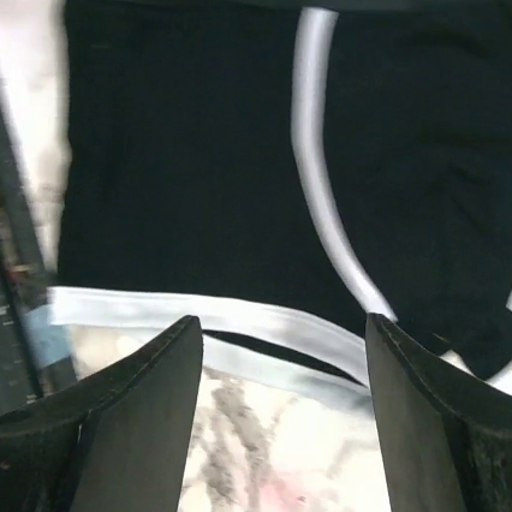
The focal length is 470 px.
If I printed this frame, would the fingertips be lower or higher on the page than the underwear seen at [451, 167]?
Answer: lower
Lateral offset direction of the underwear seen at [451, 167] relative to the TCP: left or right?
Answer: right
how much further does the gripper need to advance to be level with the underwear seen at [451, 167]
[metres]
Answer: around 0.094 metres
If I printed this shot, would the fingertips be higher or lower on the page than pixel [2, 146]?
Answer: lower
